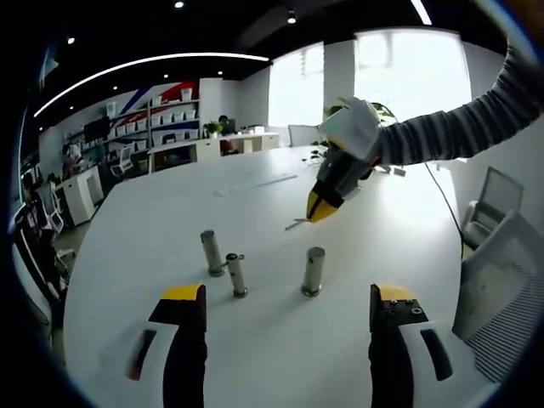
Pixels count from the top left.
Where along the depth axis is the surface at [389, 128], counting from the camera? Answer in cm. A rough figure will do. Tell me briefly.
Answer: The surface at [389, 128] is at a depth of 22 centimetres.
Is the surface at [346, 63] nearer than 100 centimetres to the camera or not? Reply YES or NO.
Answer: NO.
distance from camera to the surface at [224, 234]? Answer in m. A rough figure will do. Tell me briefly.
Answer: The range from the camera to the surface at [224, 234] is 0.32 metres.
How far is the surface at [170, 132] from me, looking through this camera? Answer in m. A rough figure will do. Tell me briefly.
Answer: Relative to the camera, the surface at [170, 132] sits at a depth of 3.88 metres.
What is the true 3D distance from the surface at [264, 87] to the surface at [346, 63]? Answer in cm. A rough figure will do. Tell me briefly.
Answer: Taking depth into account, the surface at [264, 87] and the surface at [346, 63] are 262 centimetres apart.
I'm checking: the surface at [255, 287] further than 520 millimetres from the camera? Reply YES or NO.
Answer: NO.
